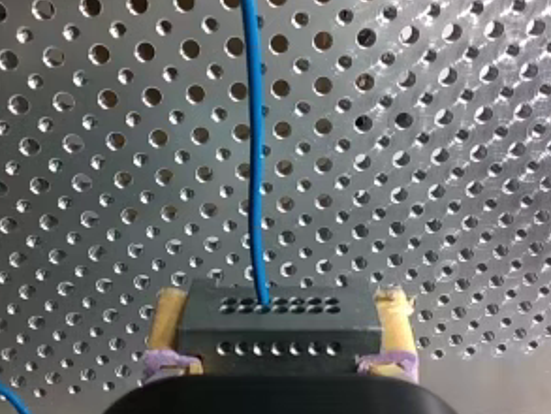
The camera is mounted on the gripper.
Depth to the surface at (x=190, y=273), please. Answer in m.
That's 0.304 m.

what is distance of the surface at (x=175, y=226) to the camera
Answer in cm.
About 29.1 cm from the camera.

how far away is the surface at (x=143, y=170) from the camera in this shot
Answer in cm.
Estimated at 27.7 cm.

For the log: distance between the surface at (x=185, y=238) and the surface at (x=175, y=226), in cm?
Roughly 0.8 cm.

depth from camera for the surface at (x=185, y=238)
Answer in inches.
11.6 in from the camera.

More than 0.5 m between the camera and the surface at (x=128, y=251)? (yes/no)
No

